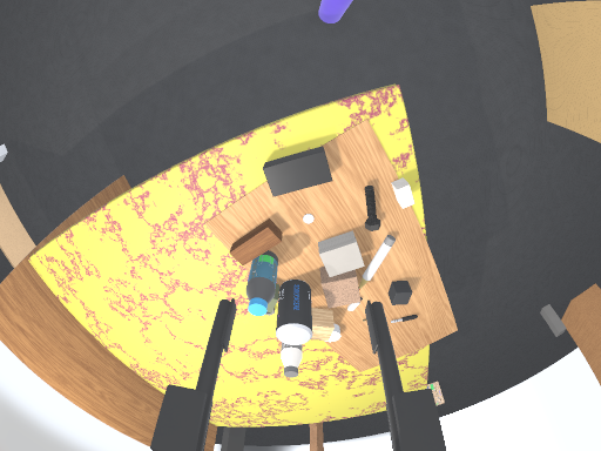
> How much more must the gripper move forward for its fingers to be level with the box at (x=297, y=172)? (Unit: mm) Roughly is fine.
277 millimeters
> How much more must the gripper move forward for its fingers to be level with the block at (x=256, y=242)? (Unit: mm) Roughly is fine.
273 millimeters
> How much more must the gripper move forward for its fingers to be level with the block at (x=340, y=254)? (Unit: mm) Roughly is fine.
267 millimeters
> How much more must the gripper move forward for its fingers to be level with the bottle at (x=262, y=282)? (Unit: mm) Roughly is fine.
213 millimeters
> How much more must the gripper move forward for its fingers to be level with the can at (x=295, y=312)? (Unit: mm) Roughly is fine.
206 millimeters
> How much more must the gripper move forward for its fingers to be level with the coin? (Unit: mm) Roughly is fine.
302 millimeters
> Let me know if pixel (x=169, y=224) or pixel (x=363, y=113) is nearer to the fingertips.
pixel (x=363, y=113)
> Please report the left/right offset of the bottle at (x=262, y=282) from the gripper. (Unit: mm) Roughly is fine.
left by 64 millimeters
